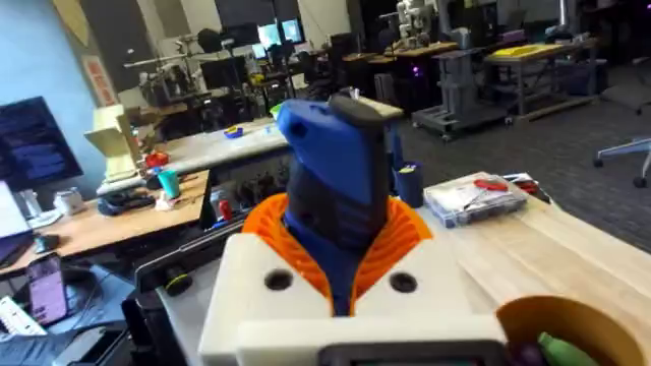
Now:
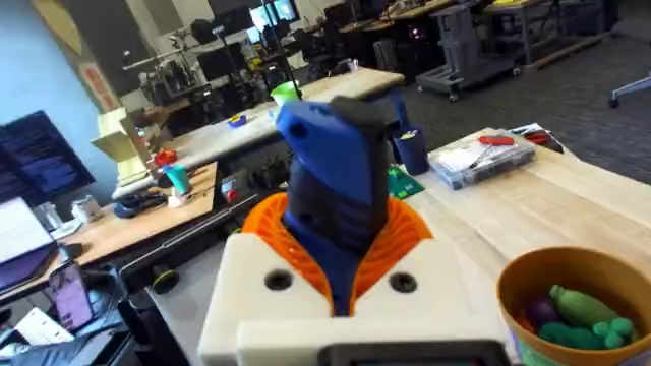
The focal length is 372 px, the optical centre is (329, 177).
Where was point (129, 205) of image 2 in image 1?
[114, 203]
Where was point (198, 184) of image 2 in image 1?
[188, 190]
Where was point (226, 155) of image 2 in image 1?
[219, 164]
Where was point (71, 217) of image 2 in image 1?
[52, 207]
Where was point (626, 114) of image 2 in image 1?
[608, 175]
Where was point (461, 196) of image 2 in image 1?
[453, 235]
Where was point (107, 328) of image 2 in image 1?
[97, 326]
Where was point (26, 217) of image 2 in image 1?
[7, 201]
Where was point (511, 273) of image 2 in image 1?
[503, 314]
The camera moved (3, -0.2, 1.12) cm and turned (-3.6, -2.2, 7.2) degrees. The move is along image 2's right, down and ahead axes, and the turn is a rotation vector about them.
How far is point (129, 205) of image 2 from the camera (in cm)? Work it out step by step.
Match in image 1: (114, 203)
Lens distortion: small
With the camera's turn undone = (114, 203) rotated by (3.6, 2.2, -7.2) degrees = (137, 205)
Disparity in x = 137 - 129 = 8 px, too small to triangulate
Depth ≈ 163.9 cm
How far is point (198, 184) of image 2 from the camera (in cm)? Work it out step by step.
Match in image 1: (188, 190)
Lens distortion: small
With the camera's turn undone = (188, 190) rotated by (3.6, 2.2, -7.2) degrees = (206, 183)
Disparity in x = 206 - 198 = 8 px, too small to triangulate
Depth ≈ 171.8 cm
